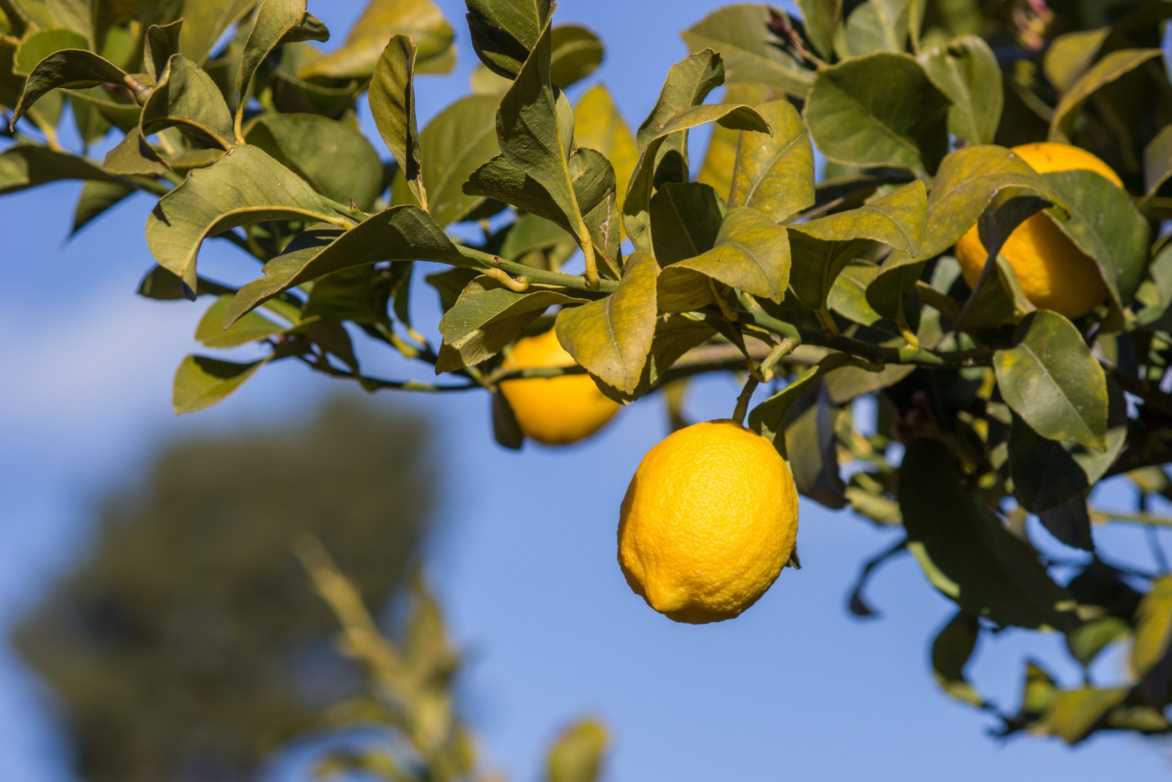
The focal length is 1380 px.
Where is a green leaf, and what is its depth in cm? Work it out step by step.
Pixel: (542, 131)
Edge pixels: (546, 24), (579, 242)
Apparent span = sqrt((579 - 546)^2 + (242 - 24)^2) = 220 px
Actual span: about 8.3 cm
Depth = focal length * actual span / apparent span = 1380 * 8.3 / 220 = 52.1 cm
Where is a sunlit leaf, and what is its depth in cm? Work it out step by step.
Pixel: (615, 327)
Edge pixels: (592, 374), (651, 254)
Apparent span = sqrt((651 - 592)^2 + (374 - 254)^2) = 134 px
Actual span: about 4.6 cm
Depth = focal length * actual span / apparent span = 1380 * 4.6 / 134 = 47.4 cm
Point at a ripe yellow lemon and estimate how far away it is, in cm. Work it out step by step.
Pixel: (708, 523)
Edge pixels: (668, 617), (746, 429)
Apparent span = sqrt((746 - 668)^2 + (617 - 429)^2) = 204 px
Actual span: about 8.0 cm
Depth = focal length * actual span / apparent span = 1380 * 8.0 / 204 = 54.1 cm
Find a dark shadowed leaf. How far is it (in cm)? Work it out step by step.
Pixel: (349, 252)
Edge pixels: (232, 301), (438, 226)
Apparent span = sqrt((438 - 232)^2 + (301 - 226)^2) = 219 px
Actual span: about 7.8 cm
Depth = focal length * actual span / apparent span = 1380 * 7.8 / 219 = 49.2 cm
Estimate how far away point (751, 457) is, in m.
0.543
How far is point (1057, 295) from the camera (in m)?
0.662
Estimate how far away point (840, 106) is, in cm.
69.6
